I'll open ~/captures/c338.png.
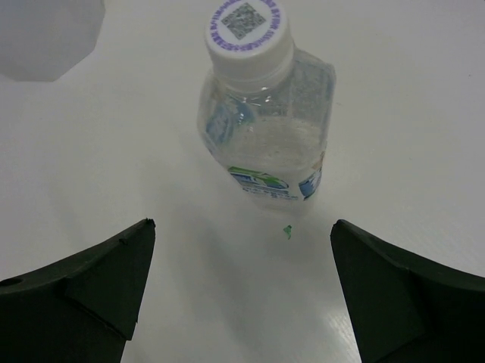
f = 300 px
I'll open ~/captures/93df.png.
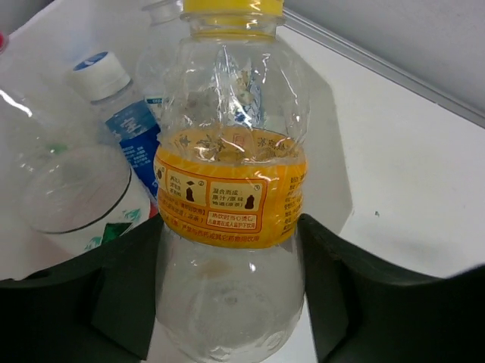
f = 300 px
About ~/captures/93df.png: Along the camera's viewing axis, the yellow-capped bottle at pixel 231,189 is 10.6 centimeters out.
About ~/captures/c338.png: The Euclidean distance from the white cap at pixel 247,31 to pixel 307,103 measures 4.0 centimeters.
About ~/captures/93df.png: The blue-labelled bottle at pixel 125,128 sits 19.9 centimeters from the camera.
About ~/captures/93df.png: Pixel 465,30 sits 57.0 centimeters from the camera.
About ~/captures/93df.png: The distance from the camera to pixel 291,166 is 11.6 centimeters.
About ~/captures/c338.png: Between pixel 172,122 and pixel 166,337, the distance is 21.2 centimeters.
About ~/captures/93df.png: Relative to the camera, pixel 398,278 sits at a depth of 6.8 centimeters.
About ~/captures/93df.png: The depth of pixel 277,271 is 12.9 centimeters.
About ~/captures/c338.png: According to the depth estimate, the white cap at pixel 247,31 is 9.6 centimeters from the camera.
